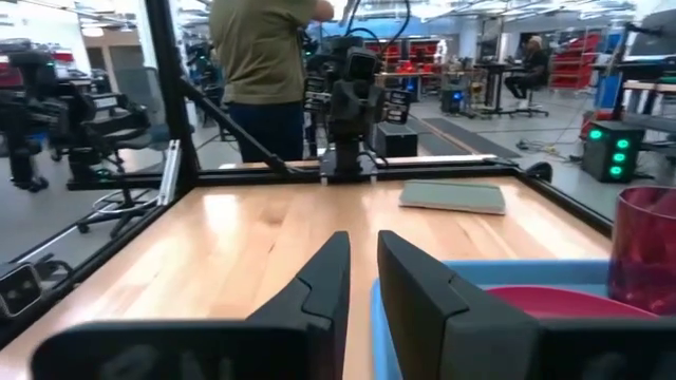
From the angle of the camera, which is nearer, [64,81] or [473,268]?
[473,268]

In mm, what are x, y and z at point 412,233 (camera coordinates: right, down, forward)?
(113, 67, 511)

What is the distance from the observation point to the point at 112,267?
0.453 metres

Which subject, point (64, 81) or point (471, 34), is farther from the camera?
point (471, 34)

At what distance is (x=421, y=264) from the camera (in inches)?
3.14

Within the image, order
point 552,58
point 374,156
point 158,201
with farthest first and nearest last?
point 552,58, point 374,156, point 158,201

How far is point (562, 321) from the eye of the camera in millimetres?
35

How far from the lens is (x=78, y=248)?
7.032ft

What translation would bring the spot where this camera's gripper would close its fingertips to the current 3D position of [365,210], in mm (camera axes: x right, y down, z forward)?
(41, 20, 496)

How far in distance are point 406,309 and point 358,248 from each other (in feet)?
1.317

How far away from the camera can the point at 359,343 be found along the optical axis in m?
0.308

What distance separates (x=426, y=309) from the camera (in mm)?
67

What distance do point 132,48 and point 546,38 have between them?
592.0 cm

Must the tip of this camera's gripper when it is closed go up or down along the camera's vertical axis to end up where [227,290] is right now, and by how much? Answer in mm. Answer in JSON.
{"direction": "down", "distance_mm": 100}

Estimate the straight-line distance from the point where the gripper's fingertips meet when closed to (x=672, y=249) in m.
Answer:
0.333

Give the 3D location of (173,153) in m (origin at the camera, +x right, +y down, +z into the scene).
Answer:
(-0.353, -0.076, 0.736)

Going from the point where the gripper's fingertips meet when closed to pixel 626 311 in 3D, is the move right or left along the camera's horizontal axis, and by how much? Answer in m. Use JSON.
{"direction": "right", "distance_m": 0.235}

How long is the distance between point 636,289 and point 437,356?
37.9cm

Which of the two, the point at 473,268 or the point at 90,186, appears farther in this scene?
the point at 90,186

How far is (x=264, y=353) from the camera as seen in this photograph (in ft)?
0.111

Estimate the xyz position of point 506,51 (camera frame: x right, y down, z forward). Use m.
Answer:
(2.604, -2.113, 5.194)

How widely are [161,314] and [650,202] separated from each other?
20.15 inches

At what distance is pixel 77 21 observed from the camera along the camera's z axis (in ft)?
14.362

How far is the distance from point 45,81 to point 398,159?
0.763 metres

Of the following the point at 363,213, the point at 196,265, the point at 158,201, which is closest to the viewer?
the point at 196,265

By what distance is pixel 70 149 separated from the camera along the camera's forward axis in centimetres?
74.4

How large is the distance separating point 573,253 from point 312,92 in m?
0.451
